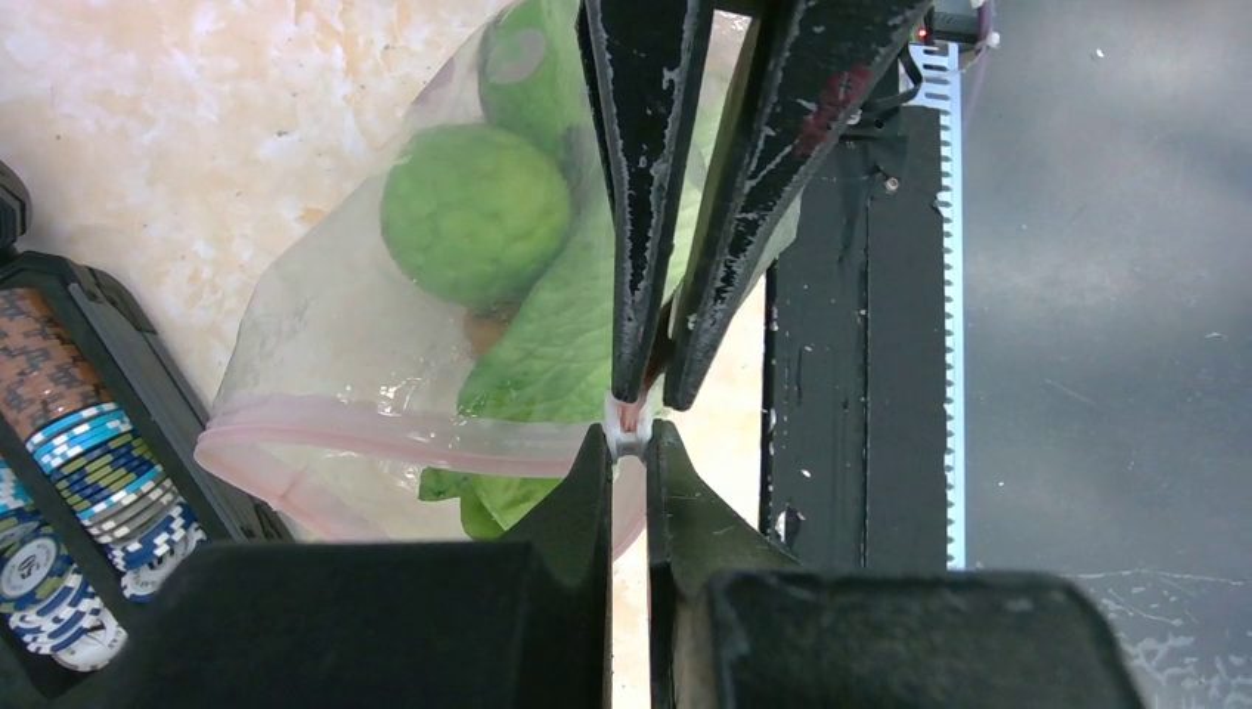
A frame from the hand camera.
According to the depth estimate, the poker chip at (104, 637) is 11.8 in from the camera.
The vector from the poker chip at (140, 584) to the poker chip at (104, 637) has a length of 1.4 in.
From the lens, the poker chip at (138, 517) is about 11.5 in away.
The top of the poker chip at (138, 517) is 2.6 in above the table.
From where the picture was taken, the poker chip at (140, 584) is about 11.6 in away.
